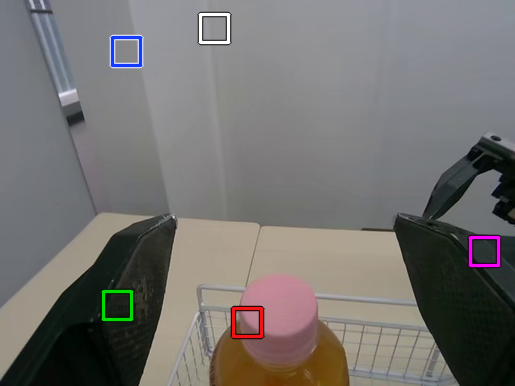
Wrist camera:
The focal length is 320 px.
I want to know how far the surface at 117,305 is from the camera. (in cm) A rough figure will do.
6cm
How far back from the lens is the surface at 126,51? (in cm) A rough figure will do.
72cm
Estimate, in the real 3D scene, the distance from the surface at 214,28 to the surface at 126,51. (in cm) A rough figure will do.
31cm
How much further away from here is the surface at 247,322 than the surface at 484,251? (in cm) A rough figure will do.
4cm
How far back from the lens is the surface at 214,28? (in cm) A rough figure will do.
92cm
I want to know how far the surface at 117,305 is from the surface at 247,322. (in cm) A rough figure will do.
6cm
